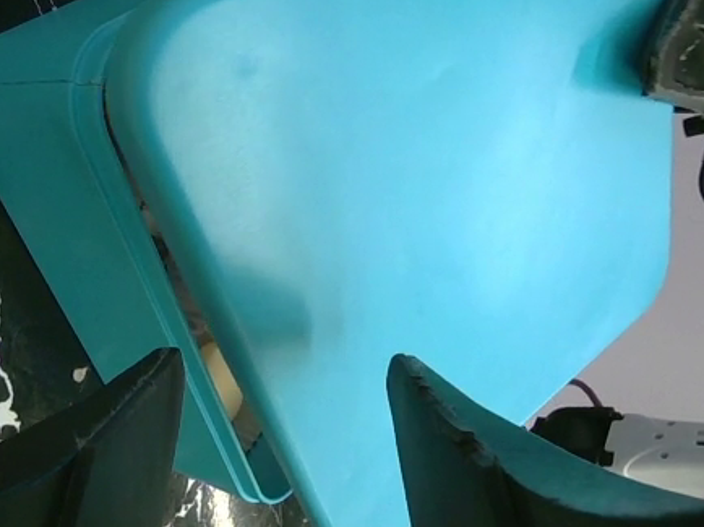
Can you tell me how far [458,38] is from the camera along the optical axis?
0.160 m

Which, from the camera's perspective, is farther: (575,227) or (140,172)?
(575,227)

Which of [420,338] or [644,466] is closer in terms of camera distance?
[420,338]

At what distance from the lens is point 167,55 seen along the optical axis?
113mm

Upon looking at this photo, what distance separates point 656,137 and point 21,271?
224mm

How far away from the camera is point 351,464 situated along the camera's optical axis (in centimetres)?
18.0

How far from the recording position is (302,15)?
0.129 m

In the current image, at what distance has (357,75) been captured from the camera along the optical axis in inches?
5.62

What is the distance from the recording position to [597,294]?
0.245m

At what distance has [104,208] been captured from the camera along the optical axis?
0.534 feet

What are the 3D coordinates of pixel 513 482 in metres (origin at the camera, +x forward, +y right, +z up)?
(0.077, 0.019, -0.026)

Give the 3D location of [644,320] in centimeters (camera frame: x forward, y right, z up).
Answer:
(79.7, 35.4, -7.0)

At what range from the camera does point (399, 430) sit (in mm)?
142

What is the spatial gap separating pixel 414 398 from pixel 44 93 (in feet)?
0.376

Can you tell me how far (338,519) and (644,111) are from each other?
0.558ft

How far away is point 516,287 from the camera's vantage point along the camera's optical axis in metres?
0.209

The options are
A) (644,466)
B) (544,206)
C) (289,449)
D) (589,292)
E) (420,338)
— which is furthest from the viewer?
(644,466)

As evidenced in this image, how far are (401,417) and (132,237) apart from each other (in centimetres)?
8.5

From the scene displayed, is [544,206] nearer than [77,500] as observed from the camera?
No

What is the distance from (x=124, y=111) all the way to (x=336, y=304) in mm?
70

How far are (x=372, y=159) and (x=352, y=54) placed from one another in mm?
25

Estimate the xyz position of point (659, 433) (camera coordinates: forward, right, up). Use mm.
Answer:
(507, 238, -133)

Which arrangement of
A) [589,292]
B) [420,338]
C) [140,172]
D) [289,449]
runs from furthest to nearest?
[589,292], [420,338], [289,449], [140,172]
